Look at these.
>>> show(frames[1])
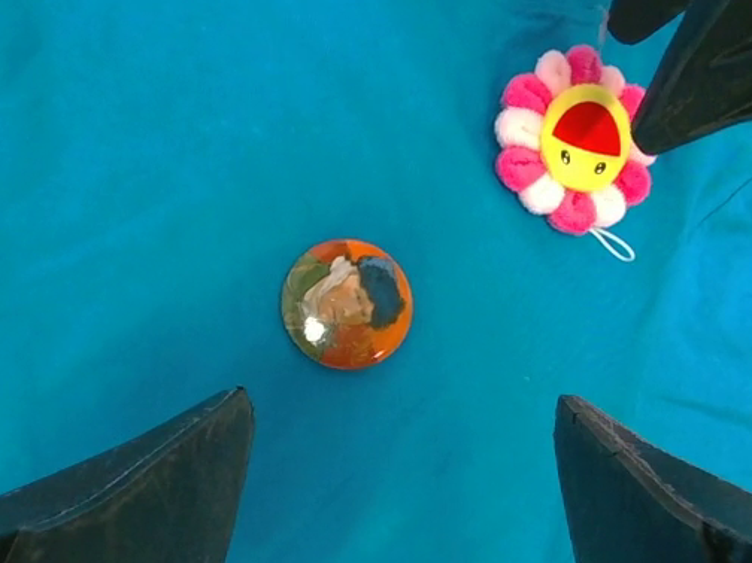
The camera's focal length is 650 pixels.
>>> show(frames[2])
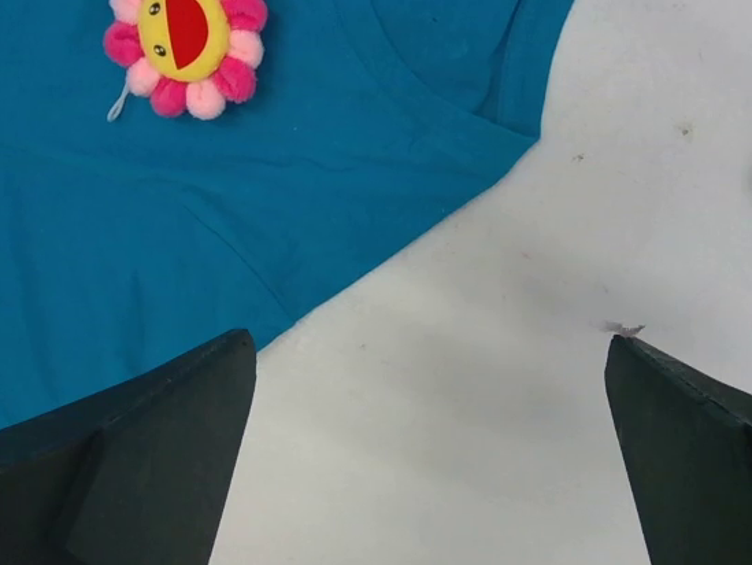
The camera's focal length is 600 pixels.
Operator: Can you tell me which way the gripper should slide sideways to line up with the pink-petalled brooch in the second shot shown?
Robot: Left
